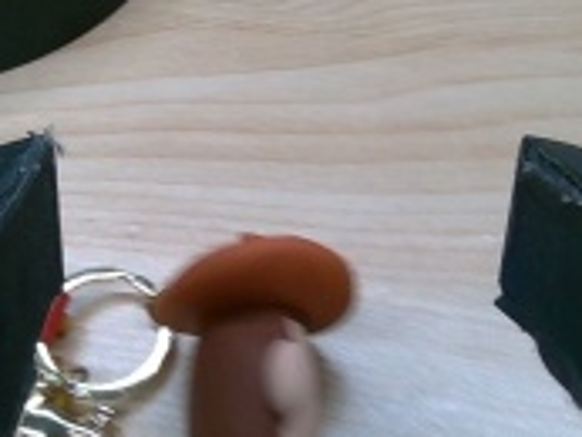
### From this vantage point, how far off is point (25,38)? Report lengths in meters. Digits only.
0.207

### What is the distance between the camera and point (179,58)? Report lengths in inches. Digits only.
8.4

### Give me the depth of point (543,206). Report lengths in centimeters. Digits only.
9.6

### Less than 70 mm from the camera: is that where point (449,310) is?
No

